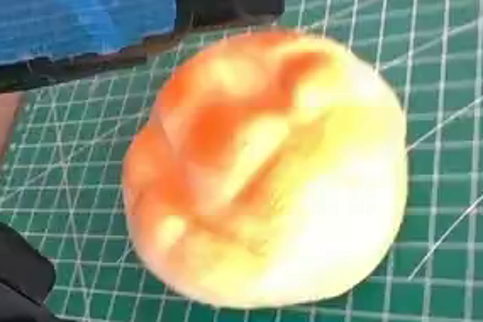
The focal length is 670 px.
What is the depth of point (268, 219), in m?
0.15
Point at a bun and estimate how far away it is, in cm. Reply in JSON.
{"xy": [266, 168], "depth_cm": 15.6}
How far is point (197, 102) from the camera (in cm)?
17.1
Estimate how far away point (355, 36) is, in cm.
21.5
